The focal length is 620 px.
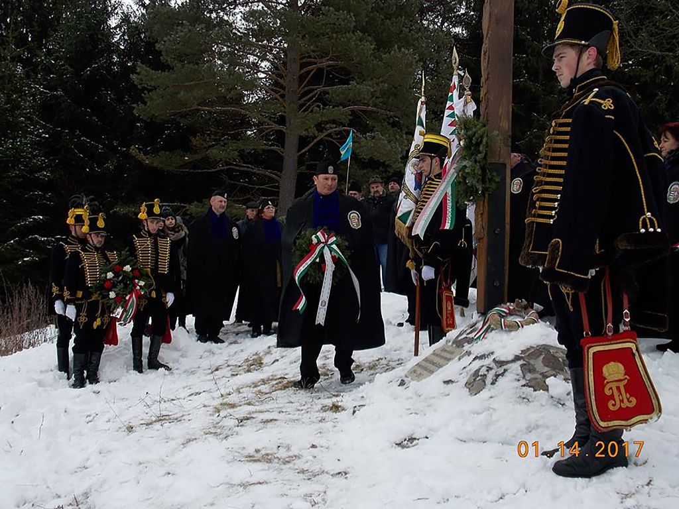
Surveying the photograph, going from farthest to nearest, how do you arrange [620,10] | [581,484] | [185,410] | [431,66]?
[431,66], [620,10], [185,410], [581,484]

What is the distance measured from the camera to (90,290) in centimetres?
790

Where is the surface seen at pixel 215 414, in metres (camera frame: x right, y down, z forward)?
(-1.15, 1.48, 5.74)

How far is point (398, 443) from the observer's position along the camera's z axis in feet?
14.1

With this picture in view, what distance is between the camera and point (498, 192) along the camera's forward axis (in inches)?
257

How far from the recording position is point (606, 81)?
3.47 metres

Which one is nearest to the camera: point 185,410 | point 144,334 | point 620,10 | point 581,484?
point 581,484

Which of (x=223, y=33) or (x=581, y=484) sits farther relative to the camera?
(x=223, y=33)

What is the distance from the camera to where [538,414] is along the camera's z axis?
13.5 ft

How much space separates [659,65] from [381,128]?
753 cm

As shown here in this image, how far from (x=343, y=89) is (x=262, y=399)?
447 inches

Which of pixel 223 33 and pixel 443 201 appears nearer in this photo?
pixel 443 201

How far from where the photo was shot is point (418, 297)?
22.7ft

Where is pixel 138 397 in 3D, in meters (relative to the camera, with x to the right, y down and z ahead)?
(-2.33, 1.66, 7.20)

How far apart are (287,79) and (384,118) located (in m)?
2.98

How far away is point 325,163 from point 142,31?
17900mm

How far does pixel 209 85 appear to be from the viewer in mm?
16266

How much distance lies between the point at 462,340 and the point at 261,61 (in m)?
13.8

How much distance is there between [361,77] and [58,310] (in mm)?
11370

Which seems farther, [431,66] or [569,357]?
[431,66]

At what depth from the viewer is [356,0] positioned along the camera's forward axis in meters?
16.0

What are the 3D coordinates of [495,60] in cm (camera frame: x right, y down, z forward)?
(165, -205, 657)

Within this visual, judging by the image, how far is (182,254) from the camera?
10.7 meters
